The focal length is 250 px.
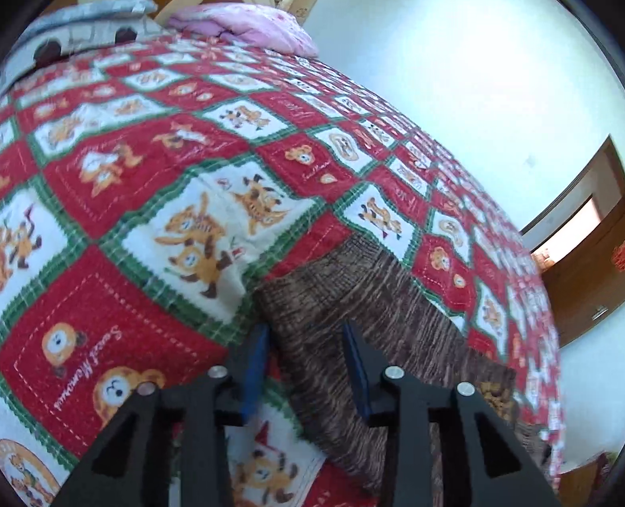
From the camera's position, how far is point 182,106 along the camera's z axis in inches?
7.49

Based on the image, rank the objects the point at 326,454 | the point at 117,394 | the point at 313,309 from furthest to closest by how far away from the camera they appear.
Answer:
the point at 313,309 > the point at 326,454 > the point at 117,394

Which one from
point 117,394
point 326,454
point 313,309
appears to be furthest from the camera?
point 313,309

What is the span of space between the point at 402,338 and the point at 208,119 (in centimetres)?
24.1

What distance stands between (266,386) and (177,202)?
0.107 m

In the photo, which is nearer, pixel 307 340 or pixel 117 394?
pixel 117 394

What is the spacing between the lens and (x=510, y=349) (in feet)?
0.670

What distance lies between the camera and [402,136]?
513 mm

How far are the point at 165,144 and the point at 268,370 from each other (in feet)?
0.541

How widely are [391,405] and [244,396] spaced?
46mm

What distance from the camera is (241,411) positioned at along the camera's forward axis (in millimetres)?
59

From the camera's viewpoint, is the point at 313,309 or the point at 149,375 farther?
the point at 313,309

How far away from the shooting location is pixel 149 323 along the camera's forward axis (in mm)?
83

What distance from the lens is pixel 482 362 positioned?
0.522ft

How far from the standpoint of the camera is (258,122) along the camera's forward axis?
0.734 ft

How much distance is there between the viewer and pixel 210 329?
0.098 meters

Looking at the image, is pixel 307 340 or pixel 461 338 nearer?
pixel 307 340

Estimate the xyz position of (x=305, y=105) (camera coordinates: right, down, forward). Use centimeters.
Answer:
(-1.0, -22.1, 31.9)

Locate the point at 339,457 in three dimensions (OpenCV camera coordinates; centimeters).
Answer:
(1.2, 9.0, 8.1)

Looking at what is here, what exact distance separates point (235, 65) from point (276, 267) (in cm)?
42.7

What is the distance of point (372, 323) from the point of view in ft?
0.442

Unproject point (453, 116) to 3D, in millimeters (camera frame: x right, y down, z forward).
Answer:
(939, -930, 1257)

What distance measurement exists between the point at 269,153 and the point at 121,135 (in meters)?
0.129
